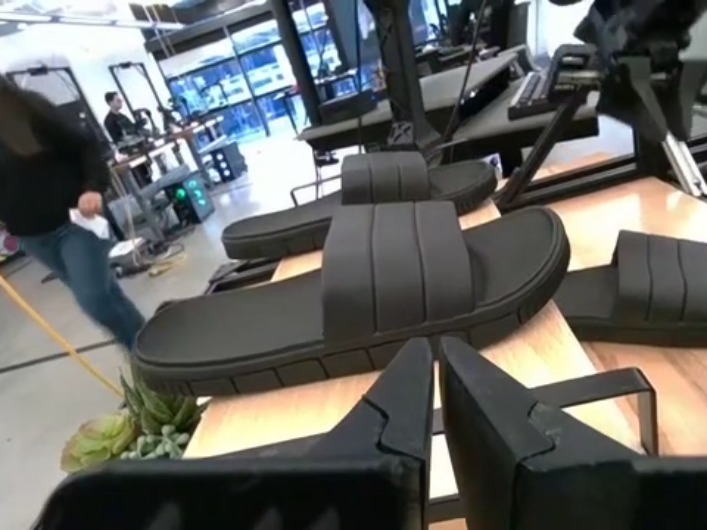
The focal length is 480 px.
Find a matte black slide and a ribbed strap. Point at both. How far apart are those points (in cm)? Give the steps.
Matte black slide: at (666, 299), depth ≈ 39.2 cm
Ribbed strap: at (398, 265), depth ≈ 22.5 cm
Gap in the image plane ≈ 22.8 cm
Depth gap = 39.2 - 22.5 = 16.7 cm
Total distance = √(gap in the image plane² + depth gap²) = √(22.8² + 16.7²) = 28.3 cm
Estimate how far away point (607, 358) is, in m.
0.410
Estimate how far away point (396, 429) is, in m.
0.064
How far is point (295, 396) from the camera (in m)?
0.248
